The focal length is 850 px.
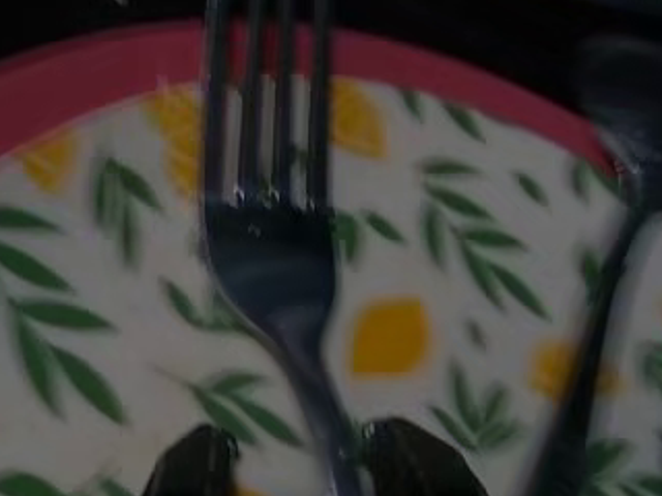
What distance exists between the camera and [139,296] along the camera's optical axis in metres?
0.12

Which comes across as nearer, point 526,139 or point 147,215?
point 147,215

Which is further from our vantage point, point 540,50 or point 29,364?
point 540,50

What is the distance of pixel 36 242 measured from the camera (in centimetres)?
11.3

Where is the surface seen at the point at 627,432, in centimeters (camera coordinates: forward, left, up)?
(14.1, -4.8, -3.1)

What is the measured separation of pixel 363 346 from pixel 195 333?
26 mm

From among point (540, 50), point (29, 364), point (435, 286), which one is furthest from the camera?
point (540, 50)

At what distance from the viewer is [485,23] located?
200 mm

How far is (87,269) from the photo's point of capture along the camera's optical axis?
11.5 centimetres

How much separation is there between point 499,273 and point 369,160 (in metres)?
0.03

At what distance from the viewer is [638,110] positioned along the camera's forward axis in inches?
7.57

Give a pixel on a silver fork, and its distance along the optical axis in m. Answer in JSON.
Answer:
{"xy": [276, 234], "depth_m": 0.130}

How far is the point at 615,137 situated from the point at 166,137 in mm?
96

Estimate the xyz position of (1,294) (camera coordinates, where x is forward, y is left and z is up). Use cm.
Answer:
(10.7, 4.4, -0.6)

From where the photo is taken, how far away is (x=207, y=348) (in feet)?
0.39

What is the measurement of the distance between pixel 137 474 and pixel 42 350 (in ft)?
0.07

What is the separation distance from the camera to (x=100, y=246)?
0.386 ft

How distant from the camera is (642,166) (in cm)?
17.8
